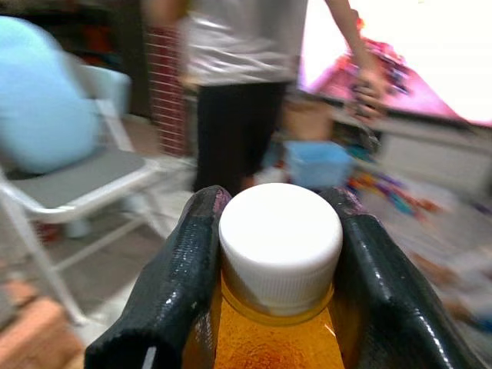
How about the white cap, does it exceed 1.4 cm across?
yes
How far is the white cap from where the picture was taken, in cm? No need to be exact.
7
